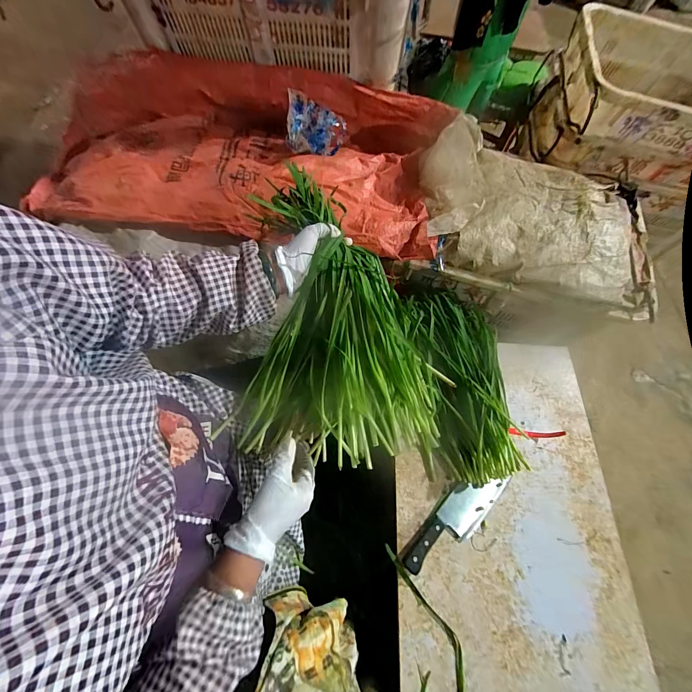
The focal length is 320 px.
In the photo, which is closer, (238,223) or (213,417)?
(213,417)

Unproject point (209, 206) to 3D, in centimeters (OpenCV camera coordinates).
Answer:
(-29.2, -29.9, 67.5)

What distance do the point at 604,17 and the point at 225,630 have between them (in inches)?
69.65

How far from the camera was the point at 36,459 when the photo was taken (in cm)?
18.7

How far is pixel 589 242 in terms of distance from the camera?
0.712 metres

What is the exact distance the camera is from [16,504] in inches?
6.57

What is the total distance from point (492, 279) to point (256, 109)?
727mm

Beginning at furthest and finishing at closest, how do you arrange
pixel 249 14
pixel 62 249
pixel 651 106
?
pixel 651 106, pixel 249 14, pixel 62 249

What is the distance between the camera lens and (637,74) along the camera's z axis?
109.0 cm

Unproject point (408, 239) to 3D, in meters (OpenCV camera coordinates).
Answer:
(0.139, -0.236, 0.702)

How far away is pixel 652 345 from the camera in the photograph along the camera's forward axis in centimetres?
111.8

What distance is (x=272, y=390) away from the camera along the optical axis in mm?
470

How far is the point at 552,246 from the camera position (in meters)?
0.708

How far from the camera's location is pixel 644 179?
3.087ft

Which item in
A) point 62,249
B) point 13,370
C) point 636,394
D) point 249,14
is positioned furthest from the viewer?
point 636,394

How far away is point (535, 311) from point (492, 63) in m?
0.794

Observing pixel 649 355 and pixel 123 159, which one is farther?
pixel 649 355

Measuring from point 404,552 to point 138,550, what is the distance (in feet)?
1.497

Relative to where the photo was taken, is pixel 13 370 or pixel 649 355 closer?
pixel 13 370

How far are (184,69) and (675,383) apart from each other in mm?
1712

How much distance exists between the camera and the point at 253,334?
65.7 cm

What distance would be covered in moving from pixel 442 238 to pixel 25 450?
752mm

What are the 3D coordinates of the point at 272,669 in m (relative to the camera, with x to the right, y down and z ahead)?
(-0.091, 0.402, 0.392)
